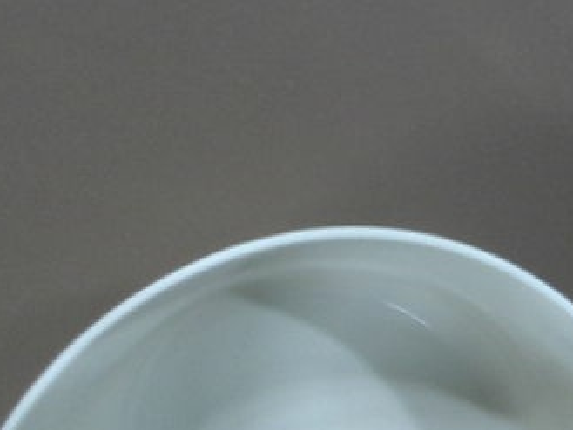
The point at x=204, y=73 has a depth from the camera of 16.5 cm.
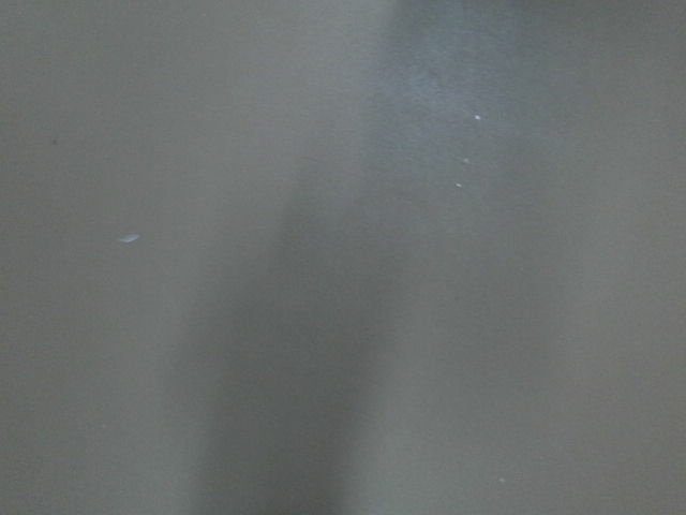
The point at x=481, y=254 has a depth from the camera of 31.9 cm.
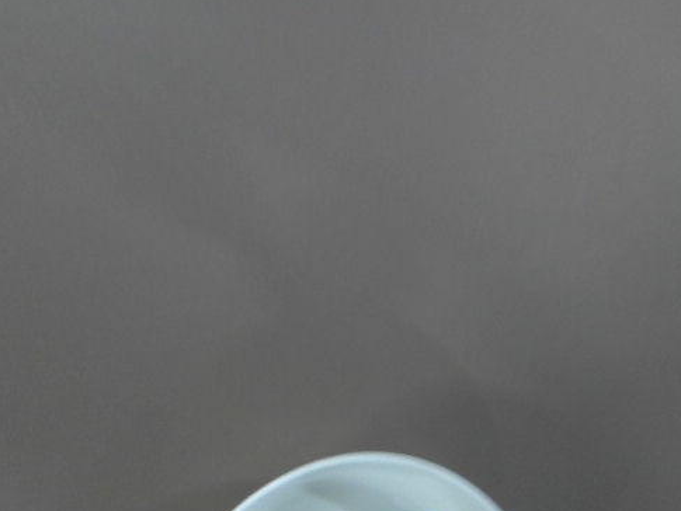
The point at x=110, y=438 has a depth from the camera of 22.3 cm.
